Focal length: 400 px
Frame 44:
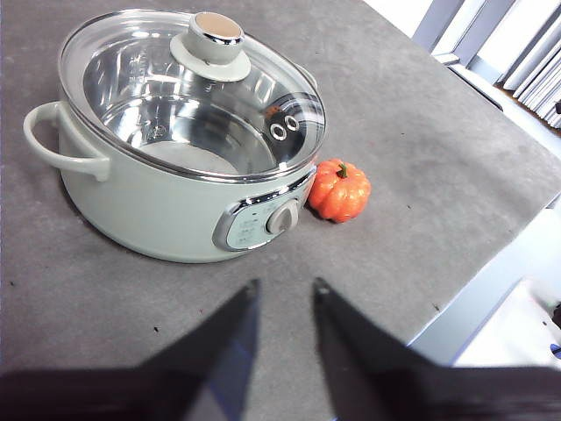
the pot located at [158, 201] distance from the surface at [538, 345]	47 centimeters
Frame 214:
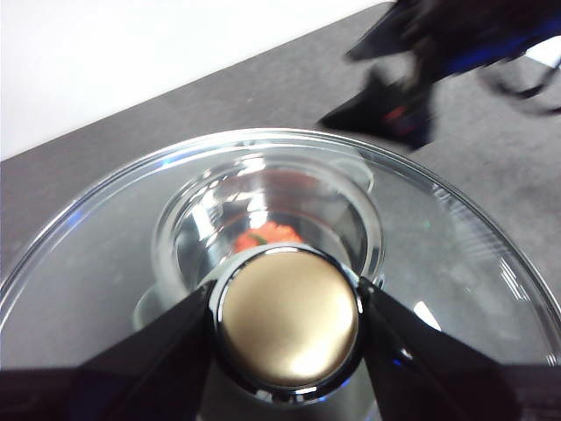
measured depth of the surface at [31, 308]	18 centimeters
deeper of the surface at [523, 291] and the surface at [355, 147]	the surface at [355, 147]
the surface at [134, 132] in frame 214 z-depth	76 centimeters
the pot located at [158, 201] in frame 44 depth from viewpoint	32 centimeters
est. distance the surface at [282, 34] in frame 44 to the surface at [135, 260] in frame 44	59 centimeters
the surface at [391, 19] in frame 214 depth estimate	33 centimeters
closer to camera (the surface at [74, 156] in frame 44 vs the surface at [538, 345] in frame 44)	the surface at [74, 156] in frame 44
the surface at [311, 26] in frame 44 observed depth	87 centimeters
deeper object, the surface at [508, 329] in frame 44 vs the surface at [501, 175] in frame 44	the surface at [501, 175] in frame 44
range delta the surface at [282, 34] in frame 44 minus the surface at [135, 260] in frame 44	41 centimeters
